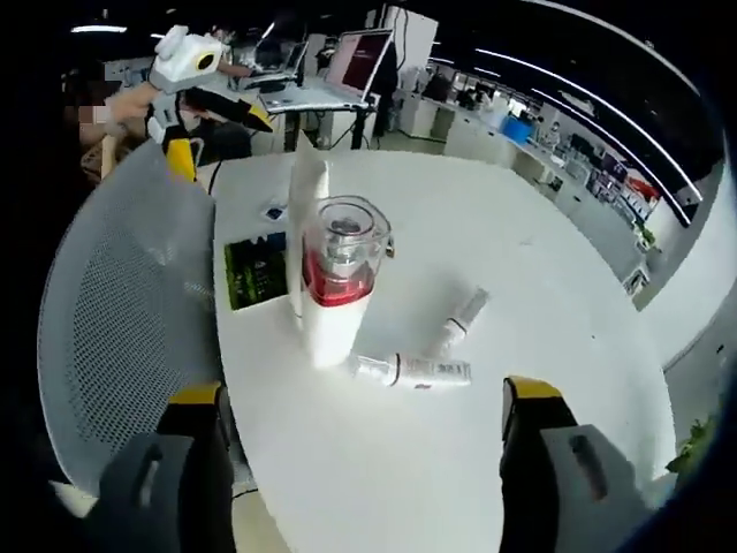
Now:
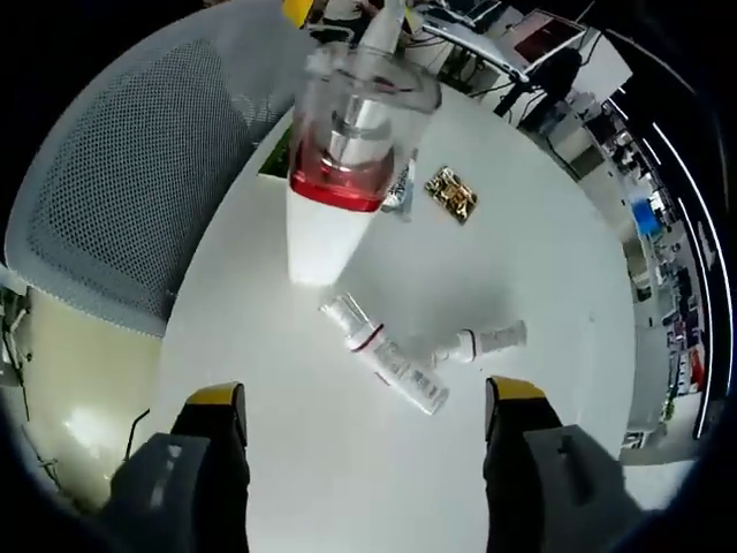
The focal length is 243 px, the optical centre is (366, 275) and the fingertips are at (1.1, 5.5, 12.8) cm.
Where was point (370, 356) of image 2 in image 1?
[405, 379]
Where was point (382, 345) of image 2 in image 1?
[407, 367]
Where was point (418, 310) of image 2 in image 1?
[409, 330]
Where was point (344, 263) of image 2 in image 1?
[355, 333]
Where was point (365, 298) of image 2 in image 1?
[372, 348]
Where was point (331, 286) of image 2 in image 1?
[350, 354]
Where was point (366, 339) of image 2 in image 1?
[396, 369]
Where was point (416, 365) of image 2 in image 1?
[436, 361]
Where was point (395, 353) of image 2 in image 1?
[418, 365]
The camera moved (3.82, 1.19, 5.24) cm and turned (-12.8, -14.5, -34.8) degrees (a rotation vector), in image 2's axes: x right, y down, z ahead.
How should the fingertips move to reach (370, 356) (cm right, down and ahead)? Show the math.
In image 1: (405, 379)
Lens distortion: small
Corrected for the turn = (405, 379) rotated by (12.8, 14.5, 34.8) degrees = (412, 346)
Shift in x = 412 - 370 = 42 px
Pixels from centre = 412 - 366 = 46 px
Depth = (focal length * move right - pixels from centre * move ahead) / shift = (243 * 3.82 - 46 * 5.24) / 42 = (928.26 - 241.04) / 42 = 687.22 / 42 = 16.4 cm
Right of the camera ≈ 0.2 cm
Down from the camera ≈ 5.7 cm
Offset = (right, down, depth) - fingertips = (0.2, 5.7, 16.4) - (1.1, 5.5, 12.8) = (-0.9, 0.2, 3.6) cm
Would the fingertips close on that exact spot? no
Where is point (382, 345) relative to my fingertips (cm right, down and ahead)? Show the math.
In image 1: (407, 367)
Lens distortion: small
Corrected for the turn = (407, 367) rotated by (12.8, 14.5, 34.8) degrees = (421, 339)
Shift in x = 421 - 382 = 39 px
Pixels from centre = 421 - 366 = 55 px
Depth = (focal length * move right - pixels from centre * move ahead) / shift = (243 * 3.82 - 55 * 5.24) / 39 = (928.26 - 288.2) / 39 = 640.06 / 39 = 16.4 cm
Right of the camera ≈ 1.1 cm
Down from the camera ≈ 4.9 cm
Offset = (right, down, depth) - fingertips = (1.1, 4.9, 16.4) - (1.1, 5.5, 12.8) = (0.0, -0.6, 3.6) cm
Would the fingertips close on that exact spot? no
